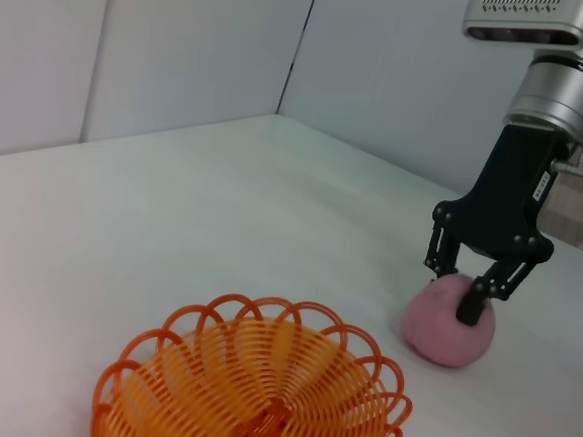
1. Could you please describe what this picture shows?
A black robotic gripper is positioned at a rounded pink object on a pale surface, with an orange woven basket in the foreground.
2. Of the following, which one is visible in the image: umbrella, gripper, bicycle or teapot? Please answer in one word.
Gripper
3. Give the range difference of point (538, 334) relative to point (241, 392).
20.2 cm.
4. Checking: how far is the spot at (439, 333) from my camera right now?
Close to 40.9 cm.
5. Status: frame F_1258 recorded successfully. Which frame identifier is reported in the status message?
F_1258
6. Estimate depth: point (387, 200).
I'd estimate 69.7 cm.
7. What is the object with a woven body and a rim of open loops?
It is a woven basket.
